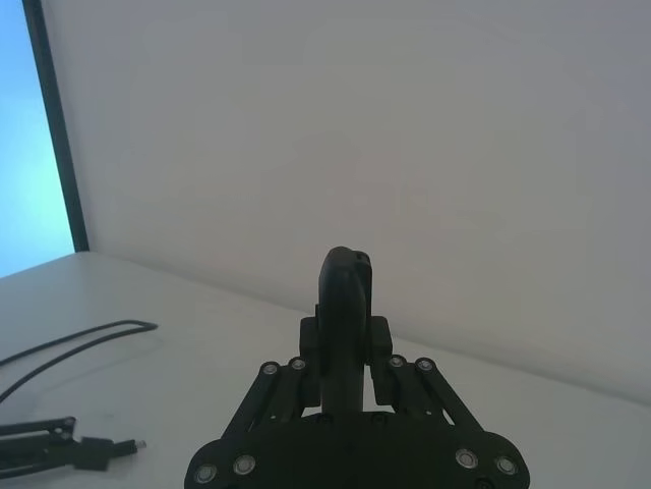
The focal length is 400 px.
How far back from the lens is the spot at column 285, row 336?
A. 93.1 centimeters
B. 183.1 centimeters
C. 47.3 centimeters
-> C. 47.3 centimeters
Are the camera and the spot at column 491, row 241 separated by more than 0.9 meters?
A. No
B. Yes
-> A. No
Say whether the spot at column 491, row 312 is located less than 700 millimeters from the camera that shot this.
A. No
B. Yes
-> B. Yes
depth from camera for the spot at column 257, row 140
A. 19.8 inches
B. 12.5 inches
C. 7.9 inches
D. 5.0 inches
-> A. 19.8 inches
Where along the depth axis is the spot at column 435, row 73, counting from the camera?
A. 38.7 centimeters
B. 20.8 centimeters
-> A. 38.7 centimeters
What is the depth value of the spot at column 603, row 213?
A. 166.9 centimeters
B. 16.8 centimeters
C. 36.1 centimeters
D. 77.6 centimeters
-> C. 36.1 centimeters
